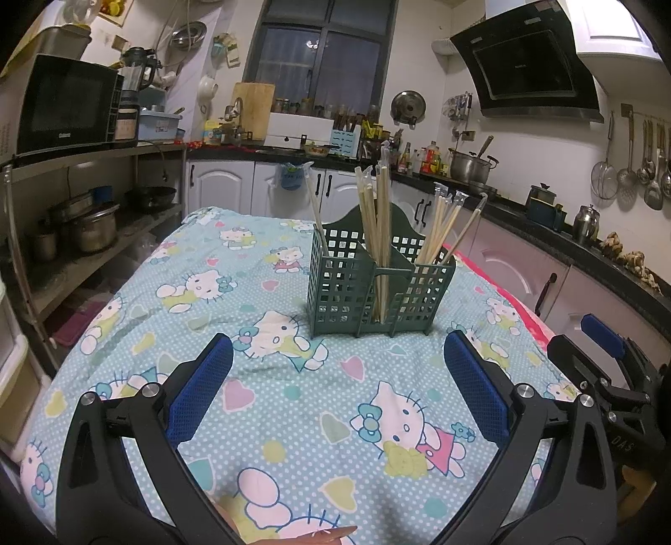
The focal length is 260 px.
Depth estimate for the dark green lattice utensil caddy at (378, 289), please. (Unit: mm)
308 millimeters
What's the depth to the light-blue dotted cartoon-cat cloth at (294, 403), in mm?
214 millimeters
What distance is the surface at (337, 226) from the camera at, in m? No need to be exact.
0.33 meters
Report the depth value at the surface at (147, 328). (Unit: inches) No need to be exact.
10 inches
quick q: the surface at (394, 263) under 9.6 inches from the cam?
no
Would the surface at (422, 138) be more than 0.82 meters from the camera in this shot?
yes
